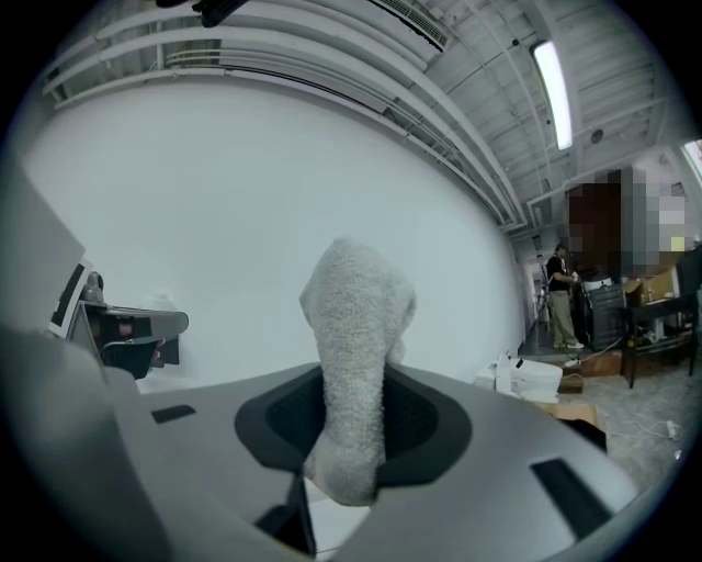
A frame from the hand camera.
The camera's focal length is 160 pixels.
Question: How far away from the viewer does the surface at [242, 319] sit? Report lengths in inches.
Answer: approximately 17.0 in

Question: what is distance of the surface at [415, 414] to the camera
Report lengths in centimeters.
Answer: approximately 6.3 cm

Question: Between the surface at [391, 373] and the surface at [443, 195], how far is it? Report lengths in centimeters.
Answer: approximately 160.0 cm

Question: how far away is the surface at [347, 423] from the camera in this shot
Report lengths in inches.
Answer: approximately 3.0 in

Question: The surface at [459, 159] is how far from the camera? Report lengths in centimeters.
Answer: approximately 127.3 cm

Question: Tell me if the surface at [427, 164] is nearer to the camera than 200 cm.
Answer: yep

